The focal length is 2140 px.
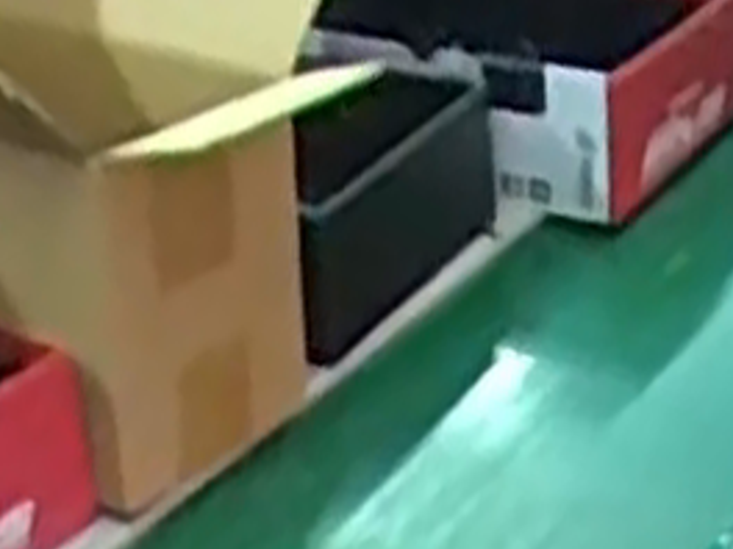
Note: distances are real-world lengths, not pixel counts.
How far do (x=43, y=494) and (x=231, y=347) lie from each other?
0.316ft

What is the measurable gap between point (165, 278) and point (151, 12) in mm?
124

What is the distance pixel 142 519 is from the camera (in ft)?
2.99

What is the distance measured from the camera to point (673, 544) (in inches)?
35.36

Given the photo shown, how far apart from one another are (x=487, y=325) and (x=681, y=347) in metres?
0.10

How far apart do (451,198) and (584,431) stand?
157 millimetres

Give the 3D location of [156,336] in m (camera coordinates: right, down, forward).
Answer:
(-0.083, 0.025, 0.875)

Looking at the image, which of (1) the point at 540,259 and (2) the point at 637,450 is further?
(1) the point at 540,259

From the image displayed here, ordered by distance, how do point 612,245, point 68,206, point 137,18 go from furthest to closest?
point 612,245, point 137,18, point 68,206

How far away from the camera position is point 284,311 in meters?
0.92

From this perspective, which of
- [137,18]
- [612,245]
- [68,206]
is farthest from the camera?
[612,245]

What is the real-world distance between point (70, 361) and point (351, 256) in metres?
0.26

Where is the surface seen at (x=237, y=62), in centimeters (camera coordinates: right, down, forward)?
(-5.3, -8.8, 90.3)

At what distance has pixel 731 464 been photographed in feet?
3.07

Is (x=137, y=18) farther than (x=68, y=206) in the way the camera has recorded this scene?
Yes

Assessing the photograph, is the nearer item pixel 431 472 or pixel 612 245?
pixel 431 472

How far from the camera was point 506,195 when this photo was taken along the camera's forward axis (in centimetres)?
106.8

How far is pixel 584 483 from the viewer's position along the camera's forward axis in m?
0.93

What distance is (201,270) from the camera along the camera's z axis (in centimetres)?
86.3

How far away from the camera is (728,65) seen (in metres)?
1.05

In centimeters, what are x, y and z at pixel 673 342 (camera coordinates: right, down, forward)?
(14.7, 3.3, 102.3)

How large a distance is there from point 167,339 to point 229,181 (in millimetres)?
79

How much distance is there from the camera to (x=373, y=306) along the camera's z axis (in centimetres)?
110.5
